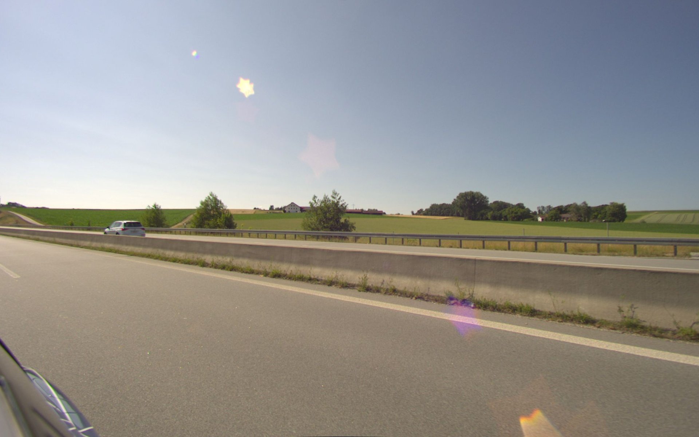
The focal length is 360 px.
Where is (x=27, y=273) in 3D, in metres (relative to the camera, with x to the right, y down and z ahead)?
(-9.39, 1.61, 10.77)

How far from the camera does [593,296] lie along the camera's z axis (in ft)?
17.2

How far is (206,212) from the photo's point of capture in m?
48.9

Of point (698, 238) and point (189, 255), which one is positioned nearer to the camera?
point (189, 255)

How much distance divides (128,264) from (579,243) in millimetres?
19418

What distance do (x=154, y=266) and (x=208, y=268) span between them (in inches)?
88.2

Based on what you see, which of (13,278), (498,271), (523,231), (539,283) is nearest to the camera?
(539,283)

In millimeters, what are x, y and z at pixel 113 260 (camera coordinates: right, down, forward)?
(-9093, 1677, 14342)

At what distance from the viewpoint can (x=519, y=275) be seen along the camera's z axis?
19.5ft

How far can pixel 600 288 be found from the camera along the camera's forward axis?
519 cm

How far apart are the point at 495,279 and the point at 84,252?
20.0 meters

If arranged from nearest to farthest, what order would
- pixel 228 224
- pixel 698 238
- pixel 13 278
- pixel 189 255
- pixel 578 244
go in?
pixel 13 278, pixel 189 255, pixel 698 238, pixel 578 244, pixel 228 224

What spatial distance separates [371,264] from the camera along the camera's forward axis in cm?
785

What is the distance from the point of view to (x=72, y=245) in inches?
899

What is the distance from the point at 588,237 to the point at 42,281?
20661 mm

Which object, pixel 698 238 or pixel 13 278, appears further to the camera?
pixel 698 238

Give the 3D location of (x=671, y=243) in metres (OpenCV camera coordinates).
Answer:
(13.66, 1.08, 15.15)

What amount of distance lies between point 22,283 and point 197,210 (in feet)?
137

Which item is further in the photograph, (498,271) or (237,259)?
(237,259)

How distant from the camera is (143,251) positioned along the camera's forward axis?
16.0m

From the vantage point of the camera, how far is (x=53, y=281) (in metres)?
9.24

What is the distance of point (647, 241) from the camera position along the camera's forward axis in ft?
51.5

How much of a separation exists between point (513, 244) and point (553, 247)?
6.63 feet
